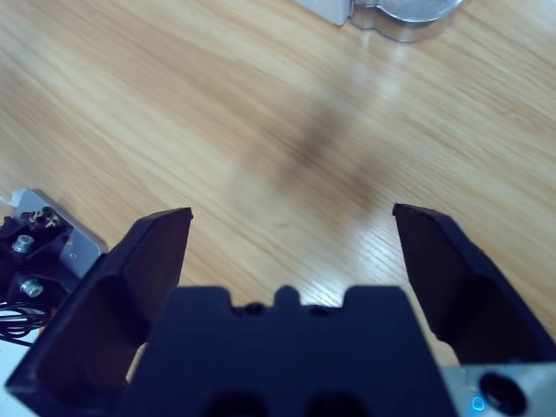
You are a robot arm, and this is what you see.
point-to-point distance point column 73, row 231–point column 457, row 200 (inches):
13.3
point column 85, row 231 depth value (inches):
10.6
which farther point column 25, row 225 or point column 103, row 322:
point column 25, row 225
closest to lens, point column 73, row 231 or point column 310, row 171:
point column 310, row 171
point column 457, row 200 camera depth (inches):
7.8
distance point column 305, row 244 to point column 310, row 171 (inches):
2.4
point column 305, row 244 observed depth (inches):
8.8
